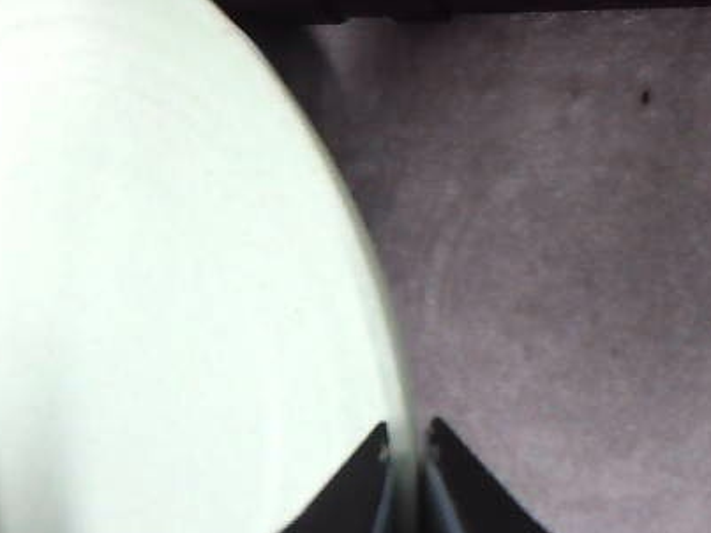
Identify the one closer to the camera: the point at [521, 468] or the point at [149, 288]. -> point at [149, 288]
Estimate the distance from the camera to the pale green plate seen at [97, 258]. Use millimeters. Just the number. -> 176
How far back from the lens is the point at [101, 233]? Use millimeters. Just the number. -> 175
